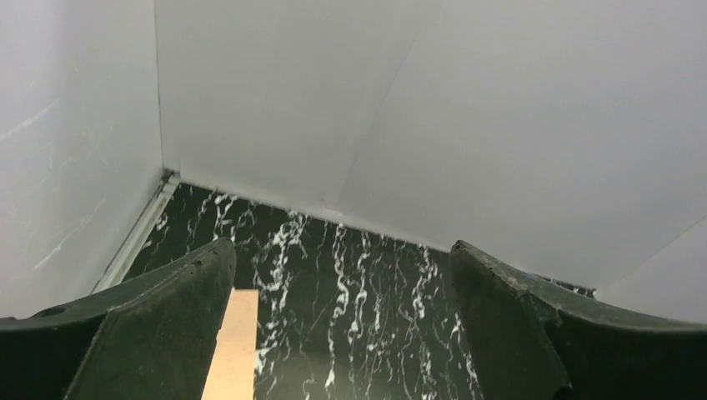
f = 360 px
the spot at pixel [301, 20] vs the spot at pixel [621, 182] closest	spot at pixel [301, 20]
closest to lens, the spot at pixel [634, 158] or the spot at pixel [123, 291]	spot at pixel [123, 291]
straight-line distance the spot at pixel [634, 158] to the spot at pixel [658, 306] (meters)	0.393
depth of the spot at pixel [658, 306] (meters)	0.848
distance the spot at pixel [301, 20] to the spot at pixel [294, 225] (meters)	0.420
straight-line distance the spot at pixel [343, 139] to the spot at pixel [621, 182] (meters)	0.600
